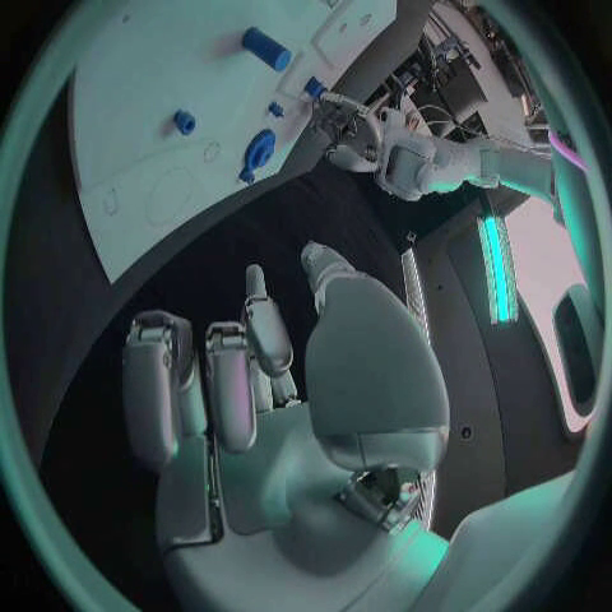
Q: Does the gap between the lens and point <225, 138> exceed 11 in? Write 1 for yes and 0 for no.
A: 0
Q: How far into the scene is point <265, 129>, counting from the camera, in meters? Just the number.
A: 0.204
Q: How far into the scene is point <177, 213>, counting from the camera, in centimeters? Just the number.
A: 17.3
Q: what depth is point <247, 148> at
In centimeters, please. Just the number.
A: 20.7
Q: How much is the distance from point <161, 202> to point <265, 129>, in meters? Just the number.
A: 0.171
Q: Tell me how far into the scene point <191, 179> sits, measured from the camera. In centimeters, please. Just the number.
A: 15.5
